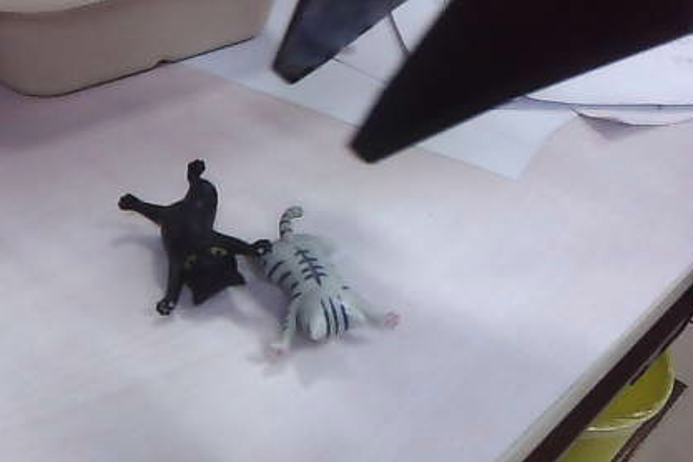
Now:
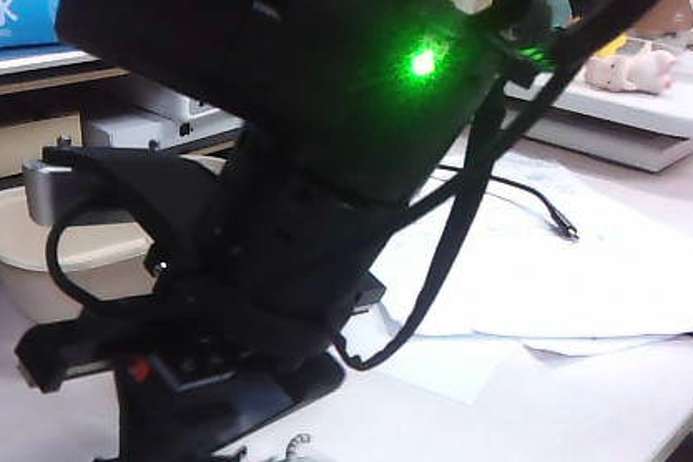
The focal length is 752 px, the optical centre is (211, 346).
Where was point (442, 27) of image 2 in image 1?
moved
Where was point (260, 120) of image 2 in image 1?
moved
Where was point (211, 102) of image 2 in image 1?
moved
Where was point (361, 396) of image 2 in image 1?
[389, 170]
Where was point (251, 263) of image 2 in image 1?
moved
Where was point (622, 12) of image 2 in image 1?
moved
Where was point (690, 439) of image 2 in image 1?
out of view
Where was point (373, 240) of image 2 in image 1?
moved
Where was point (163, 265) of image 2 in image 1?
moved
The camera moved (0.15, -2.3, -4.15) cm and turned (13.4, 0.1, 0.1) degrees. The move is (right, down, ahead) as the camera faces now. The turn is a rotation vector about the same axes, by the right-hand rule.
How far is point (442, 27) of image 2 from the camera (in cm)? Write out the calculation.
In image 1: it moved, so can't triangulate
Depth by eye ~ 17.4 cm
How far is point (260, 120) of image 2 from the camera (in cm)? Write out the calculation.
In image 1: it moved, so can't triangulate
Depth by eye ~ 19.4 cm
